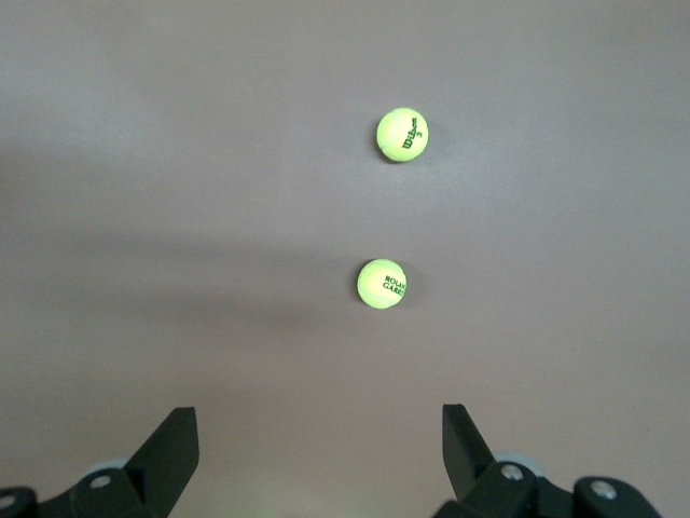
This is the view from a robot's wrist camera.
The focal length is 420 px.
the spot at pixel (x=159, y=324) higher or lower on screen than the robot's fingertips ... Higher.
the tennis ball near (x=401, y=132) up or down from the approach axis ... Up.
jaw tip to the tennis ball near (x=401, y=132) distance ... 17.2 inches.
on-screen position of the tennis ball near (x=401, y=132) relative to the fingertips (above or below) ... Above.
